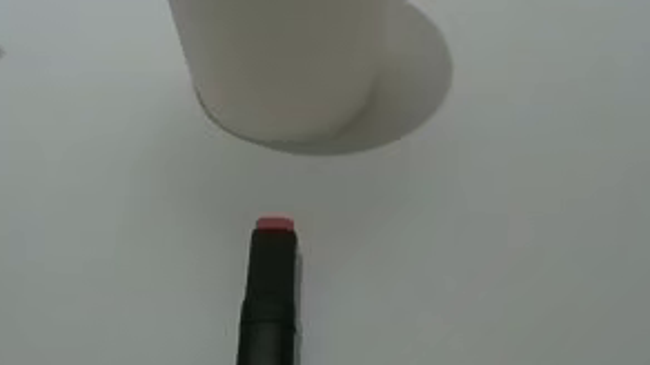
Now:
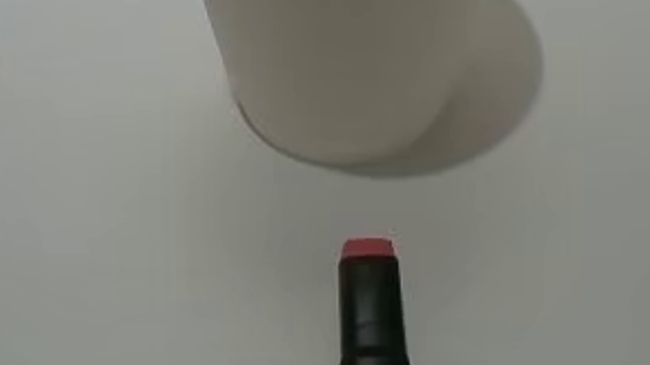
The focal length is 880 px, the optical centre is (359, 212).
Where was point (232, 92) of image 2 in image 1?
[193, 82]
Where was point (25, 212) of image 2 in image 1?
[17, 166]
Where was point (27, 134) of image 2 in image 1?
[24, 108]
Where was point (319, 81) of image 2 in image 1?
[256, 66]
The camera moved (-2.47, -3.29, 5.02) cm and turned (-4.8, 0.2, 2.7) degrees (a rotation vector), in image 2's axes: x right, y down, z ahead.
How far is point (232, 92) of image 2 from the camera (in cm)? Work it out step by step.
Same point in image 1: (193, 82)
Lens distortion: small
Corrected for the turn = (193, 82) rotated by (4.8, -0.2, -2.7) degrees = (179, 14)
Parallax in y = 14 − 92 = -78 px
Pixels from centre = 14 − 212 = -198 px
Depth = (focal length × move down − pixels from centre × move ahead) ÷ parallax = (880 × (-3.29) − (-198) × 5.02) ÷ (-78) = (-2895.2 − (-993.96)) ÷ (-78) = -1901.24 ÷ (-78) = 24.4 cm
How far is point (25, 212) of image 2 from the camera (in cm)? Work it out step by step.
Same point in image 1: (17, 166)
Lens distortion: small
Corrected for the turn = (17, 166) rotated by (4.8, -0.2, -2.7) degrees = (7, 108)
Parallax in y = 108 − 212 = -104 px
Pixels from centre = 108 − 212 = -104 px
Depth = (focal length × move down − pixels from centre × move ahead) ÷ parallax = (880 × (-3.29) − (-104) × 5.02) ÷ (-104) = (-2895.2 − (-522.08)) ÷ (-104) = -2373.12 ÷ (-104) = 22.8 cm
